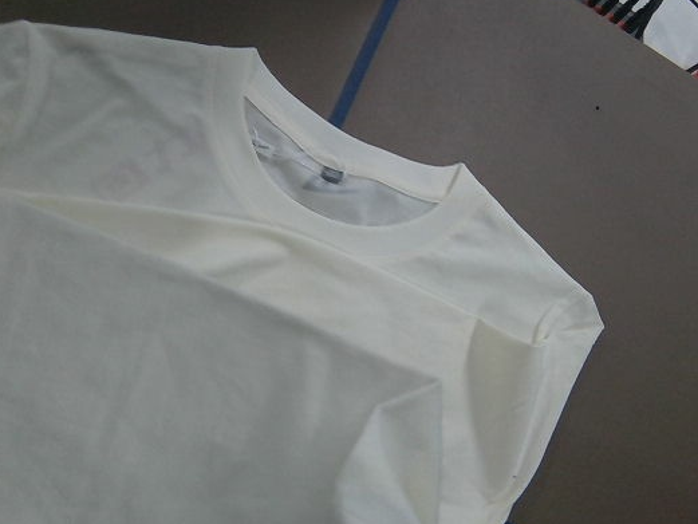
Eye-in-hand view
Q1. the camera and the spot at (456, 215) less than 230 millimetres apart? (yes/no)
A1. no

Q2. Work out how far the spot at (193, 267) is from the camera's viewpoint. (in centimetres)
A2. Roughly 32.6 centimetres.

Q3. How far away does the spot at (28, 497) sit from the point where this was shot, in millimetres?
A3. Close to 285 millimetres.

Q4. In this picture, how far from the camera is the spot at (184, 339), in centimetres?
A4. I'd say 31.9 centimetres.

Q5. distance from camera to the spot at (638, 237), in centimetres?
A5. Around 42.9 centimetres.

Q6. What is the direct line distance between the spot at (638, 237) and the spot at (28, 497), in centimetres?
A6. I'd say 39.5 centimetres.

